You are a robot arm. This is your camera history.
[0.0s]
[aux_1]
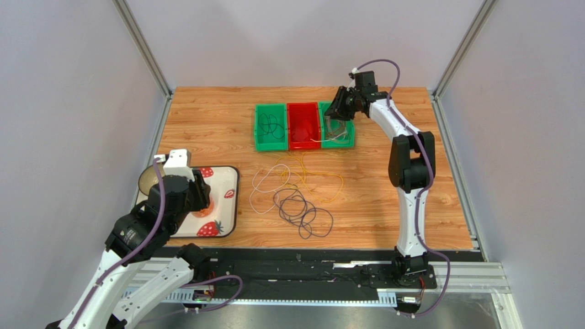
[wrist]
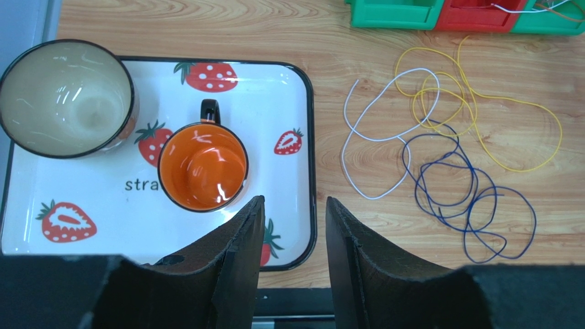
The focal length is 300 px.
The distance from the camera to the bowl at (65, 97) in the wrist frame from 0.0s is 34 cm.
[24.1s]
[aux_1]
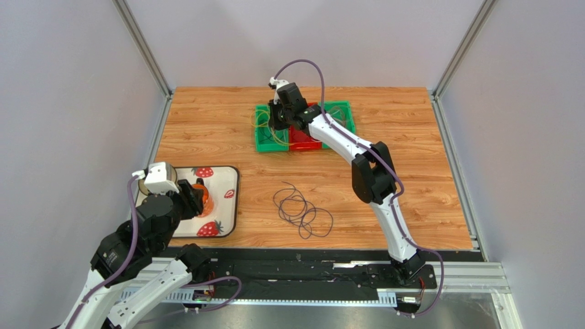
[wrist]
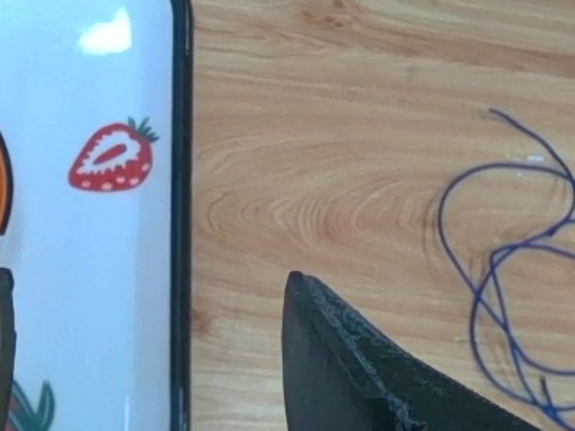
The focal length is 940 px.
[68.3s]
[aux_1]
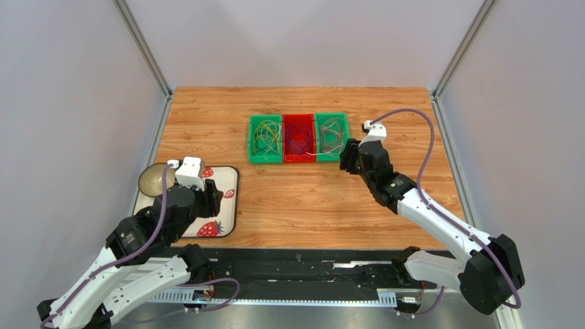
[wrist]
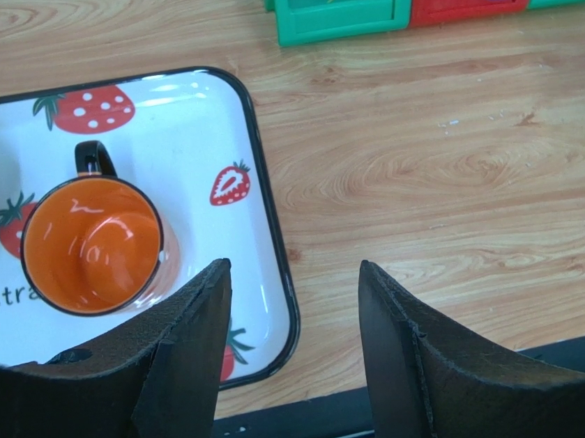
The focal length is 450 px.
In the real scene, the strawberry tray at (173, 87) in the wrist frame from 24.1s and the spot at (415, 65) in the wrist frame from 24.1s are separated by 13 cm, point to point.
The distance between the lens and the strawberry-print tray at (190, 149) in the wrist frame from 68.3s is 39 cm.
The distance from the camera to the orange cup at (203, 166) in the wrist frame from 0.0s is 37 cm.
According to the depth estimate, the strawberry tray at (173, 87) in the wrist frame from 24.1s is 42 cm from the camera.
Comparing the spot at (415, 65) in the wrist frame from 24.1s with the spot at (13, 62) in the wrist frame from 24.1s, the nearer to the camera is the spot at (13, 62) in the wrist frame from 24.1s.
